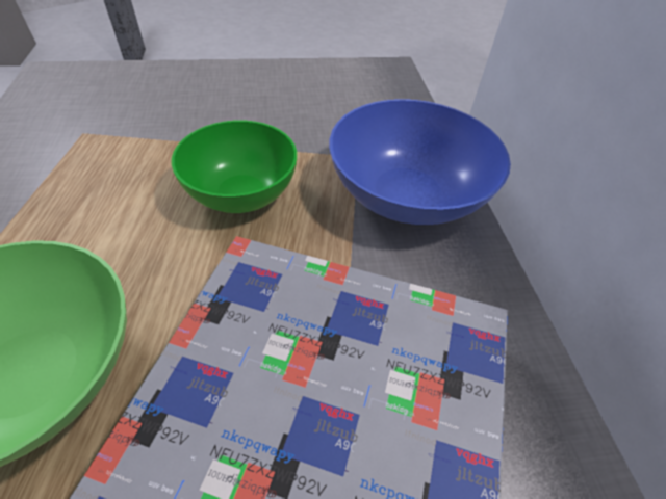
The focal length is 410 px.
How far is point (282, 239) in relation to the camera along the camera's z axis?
448mm

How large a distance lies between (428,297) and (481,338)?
52mm

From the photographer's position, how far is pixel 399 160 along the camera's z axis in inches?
21.10

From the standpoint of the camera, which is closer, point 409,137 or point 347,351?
point 347,351

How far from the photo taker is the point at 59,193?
47.8 cm

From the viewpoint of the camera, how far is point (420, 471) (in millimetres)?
262

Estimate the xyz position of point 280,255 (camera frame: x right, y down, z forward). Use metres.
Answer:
(-0.047, 0.005, 0.371)

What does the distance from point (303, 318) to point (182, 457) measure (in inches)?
4.93

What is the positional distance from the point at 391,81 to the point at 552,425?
0.553 meters

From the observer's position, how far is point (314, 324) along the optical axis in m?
0.327

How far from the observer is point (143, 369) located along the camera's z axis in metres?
0.347

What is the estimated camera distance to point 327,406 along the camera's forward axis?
286 millimetres

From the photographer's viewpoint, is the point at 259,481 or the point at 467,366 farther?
the point at 467,366

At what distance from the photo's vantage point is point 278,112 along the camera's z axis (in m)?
0.608

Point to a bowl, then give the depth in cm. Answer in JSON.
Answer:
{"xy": [235, 164], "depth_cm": 51.2}

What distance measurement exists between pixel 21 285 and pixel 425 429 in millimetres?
360

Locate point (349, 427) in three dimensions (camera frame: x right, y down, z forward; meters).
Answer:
(0.011, 0.120, 0.278)

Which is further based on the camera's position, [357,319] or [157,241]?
[157,241]
